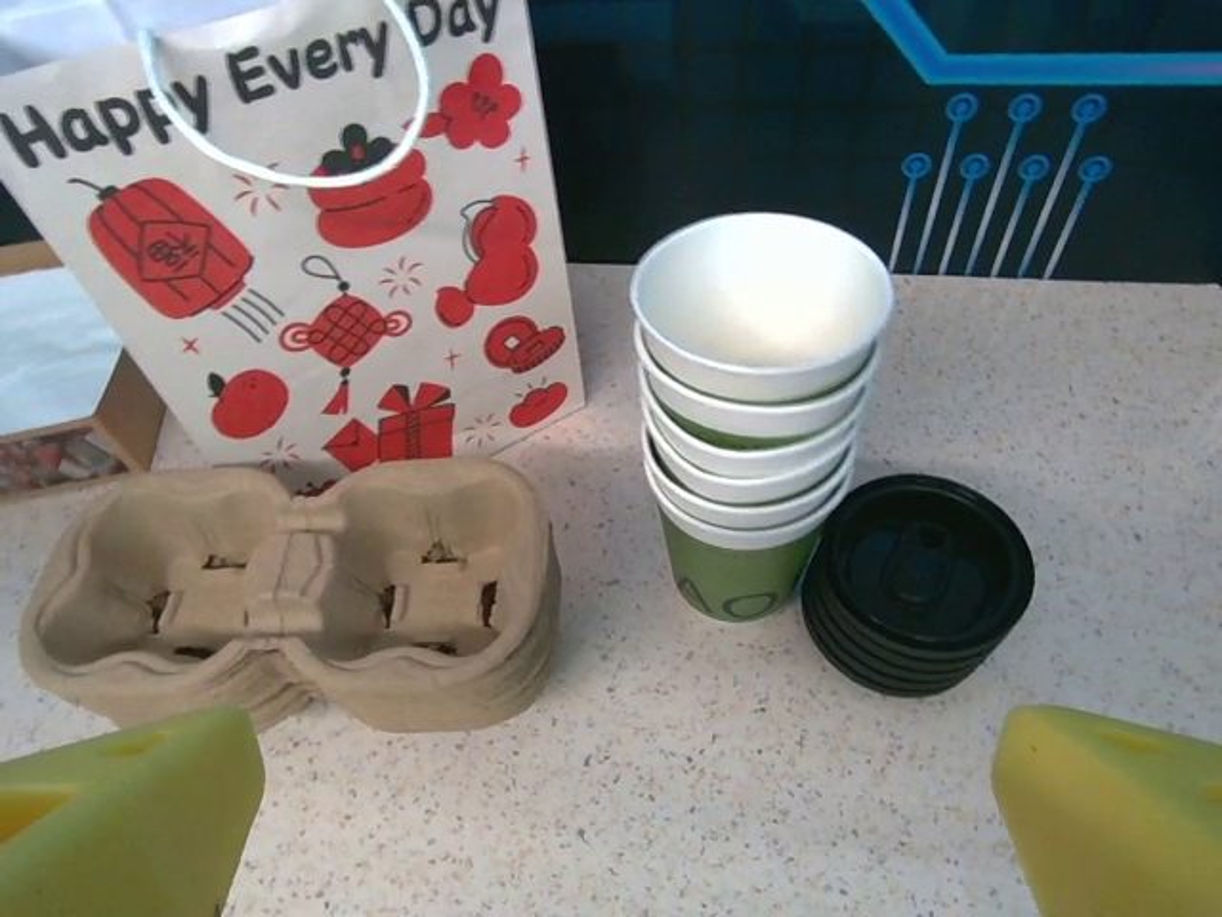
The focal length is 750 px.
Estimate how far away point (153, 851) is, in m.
0.074
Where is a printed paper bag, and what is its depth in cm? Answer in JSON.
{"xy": [325, 266], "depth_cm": 34.1}
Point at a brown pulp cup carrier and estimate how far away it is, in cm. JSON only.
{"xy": [396, 597], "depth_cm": 34.2}
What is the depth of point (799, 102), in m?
0.477
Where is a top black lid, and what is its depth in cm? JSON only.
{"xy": [923, 558], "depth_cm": 34.9}
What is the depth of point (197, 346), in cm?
32.9
